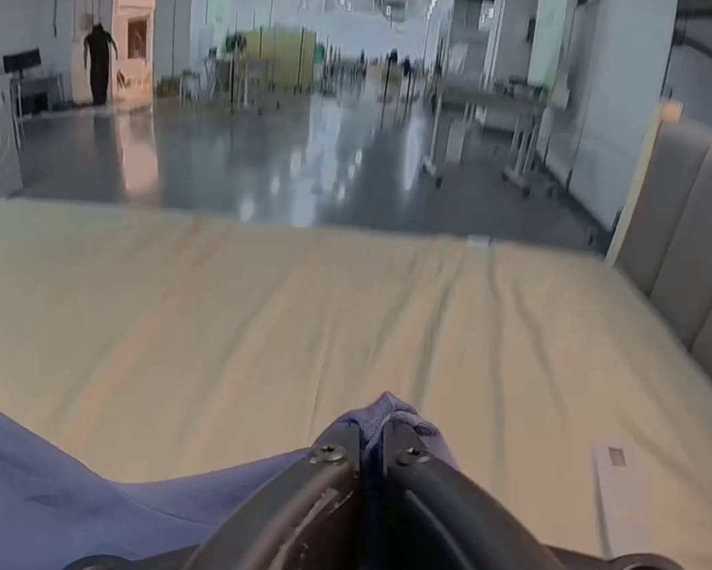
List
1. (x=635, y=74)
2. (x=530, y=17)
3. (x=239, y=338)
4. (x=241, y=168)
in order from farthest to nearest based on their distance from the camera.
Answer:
(x=530, y=17)
(x=241, y=168)
(x=635, y=74)
(x=239, y=338)

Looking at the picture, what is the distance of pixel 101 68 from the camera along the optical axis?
198.32 inches

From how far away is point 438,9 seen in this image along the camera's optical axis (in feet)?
17.567

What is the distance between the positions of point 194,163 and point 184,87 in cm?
365.9

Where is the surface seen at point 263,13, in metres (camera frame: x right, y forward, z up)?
(-1.781, 5.800, 5.009)

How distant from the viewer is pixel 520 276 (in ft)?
2.260

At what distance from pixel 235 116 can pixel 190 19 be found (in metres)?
2.703

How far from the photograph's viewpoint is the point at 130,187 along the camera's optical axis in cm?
237.4

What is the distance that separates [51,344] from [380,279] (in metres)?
0.528

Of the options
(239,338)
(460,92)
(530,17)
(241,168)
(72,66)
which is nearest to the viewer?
(239,338)

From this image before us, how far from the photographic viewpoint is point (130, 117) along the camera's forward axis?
14.886 ft

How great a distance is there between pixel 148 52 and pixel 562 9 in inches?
258.95

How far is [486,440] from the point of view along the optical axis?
1.262 ft

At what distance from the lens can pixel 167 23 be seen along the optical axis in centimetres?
515.5

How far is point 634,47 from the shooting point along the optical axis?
176.7cm

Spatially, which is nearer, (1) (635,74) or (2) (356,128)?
(1) (635,74)

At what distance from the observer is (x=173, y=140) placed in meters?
3.508

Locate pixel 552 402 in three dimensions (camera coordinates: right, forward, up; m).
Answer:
(0.245, 0.427, -0.151)

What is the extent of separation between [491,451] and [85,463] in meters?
0.429

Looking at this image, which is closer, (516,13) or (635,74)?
(635,74)

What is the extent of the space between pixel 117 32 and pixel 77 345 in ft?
25.669

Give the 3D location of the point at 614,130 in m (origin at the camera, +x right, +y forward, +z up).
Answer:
(1.812, 2.127, 1.067)

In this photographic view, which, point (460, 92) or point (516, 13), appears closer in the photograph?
point (460, 92)
